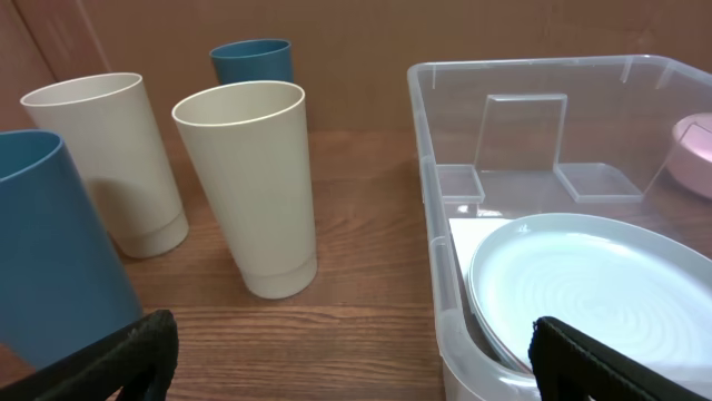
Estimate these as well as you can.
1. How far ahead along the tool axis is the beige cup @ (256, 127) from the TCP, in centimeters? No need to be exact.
14 centimeters
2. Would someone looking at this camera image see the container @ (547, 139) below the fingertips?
no
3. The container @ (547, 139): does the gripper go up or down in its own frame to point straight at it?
down
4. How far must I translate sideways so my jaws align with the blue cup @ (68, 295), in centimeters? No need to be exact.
left 18 centimeters
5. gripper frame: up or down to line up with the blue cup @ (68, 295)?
down
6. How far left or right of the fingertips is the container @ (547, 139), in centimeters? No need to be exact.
right 23 centimeters
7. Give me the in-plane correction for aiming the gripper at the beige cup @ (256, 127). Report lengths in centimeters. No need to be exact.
left 6 centimeters; up 2 centimeters
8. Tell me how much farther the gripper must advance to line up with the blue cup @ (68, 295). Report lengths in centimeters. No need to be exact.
10 centimeters
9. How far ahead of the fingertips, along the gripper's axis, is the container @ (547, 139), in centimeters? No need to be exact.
36 centimeters
